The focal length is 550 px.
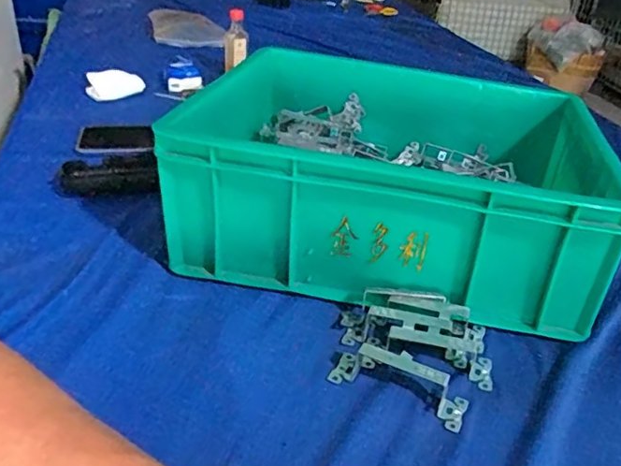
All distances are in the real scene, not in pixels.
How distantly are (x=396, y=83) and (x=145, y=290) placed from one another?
372mm

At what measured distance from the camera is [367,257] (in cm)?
48.6

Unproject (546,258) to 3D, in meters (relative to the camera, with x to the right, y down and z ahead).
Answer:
(0.204, 0.023, 0.450)

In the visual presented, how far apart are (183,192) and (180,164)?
30 millimetres

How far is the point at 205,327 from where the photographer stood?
1.627 feet

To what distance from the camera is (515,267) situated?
46.6 cm

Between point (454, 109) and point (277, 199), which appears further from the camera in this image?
point (454, 109)

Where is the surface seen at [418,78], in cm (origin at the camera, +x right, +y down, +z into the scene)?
(13.4, -19.2, 65.7)

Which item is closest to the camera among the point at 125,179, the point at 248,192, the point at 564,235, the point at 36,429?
the point at 36,429

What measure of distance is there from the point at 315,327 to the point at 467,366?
132mm

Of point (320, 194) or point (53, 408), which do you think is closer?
point (53, 408)

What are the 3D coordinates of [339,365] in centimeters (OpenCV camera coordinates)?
(2.5, 10.5, 44.5)

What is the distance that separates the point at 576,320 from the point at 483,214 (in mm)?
138

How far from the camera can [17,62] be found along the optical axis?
1.616 metres

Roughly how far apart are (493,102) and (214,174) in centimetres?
36.9

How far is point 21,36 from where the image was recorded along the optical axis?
162.6cm

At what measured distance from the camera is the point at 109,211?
1.990ft

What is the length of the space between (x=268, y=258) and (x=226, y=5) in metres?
1.285

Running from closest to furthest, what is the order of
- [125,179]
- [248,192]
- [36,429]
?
[36,429]
[248,192]
[125,179]

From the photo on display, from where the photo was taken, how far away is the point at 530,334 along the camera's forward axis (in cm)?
47.6

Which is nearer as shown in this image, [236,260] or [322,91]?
[236,260]

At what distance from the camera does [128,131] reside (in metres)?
0.767

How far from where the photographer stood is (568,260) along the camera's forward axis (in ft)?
1.447
